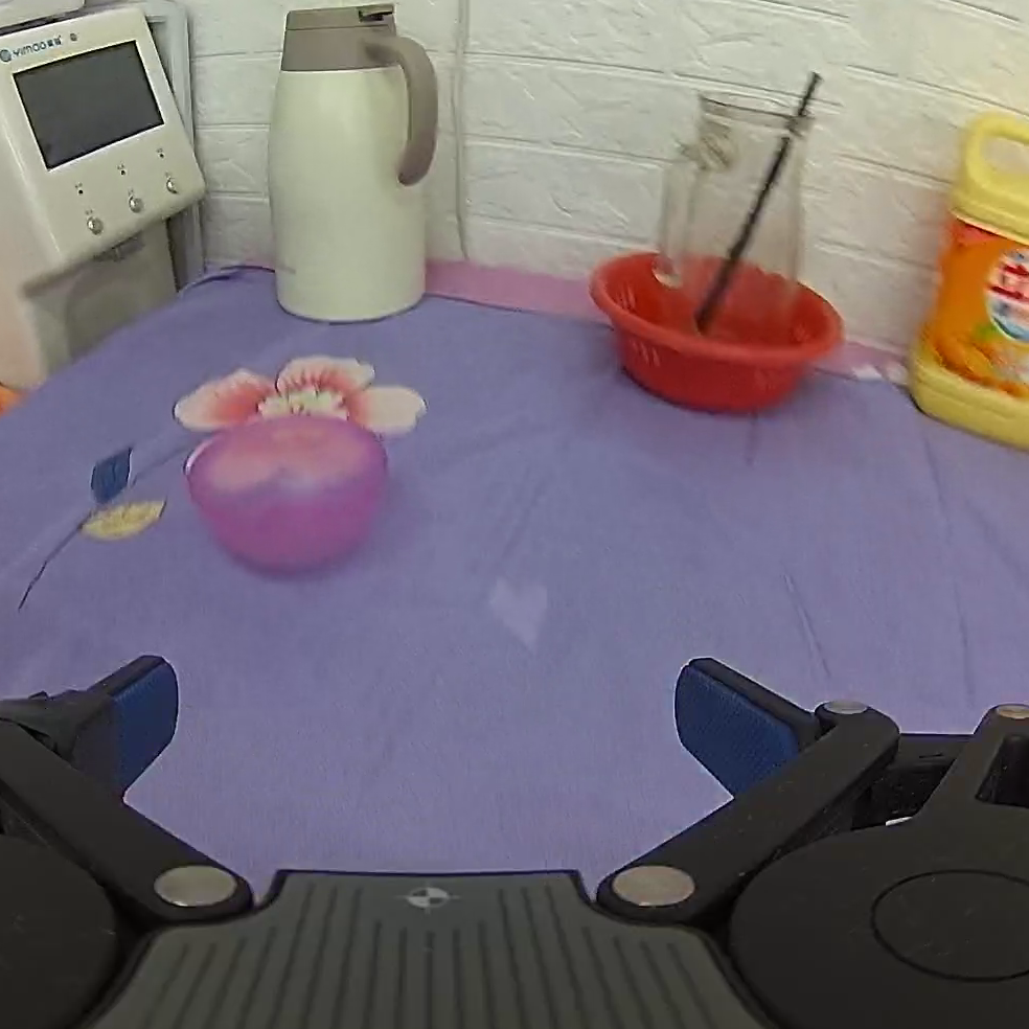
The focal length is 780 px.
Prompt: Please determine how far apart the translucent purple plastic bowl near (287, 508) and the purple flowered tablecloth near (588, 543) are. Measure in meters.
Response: 0.158 m.

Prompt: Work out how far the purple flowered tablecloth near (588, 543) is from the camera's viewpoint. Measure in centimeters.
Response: 40.7 cm.

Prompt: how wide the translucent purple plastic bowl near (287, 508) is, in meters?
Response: 0.097 m.

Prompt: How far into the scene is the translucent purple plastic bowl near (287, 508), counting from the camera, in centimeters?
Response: 36.5 cm.

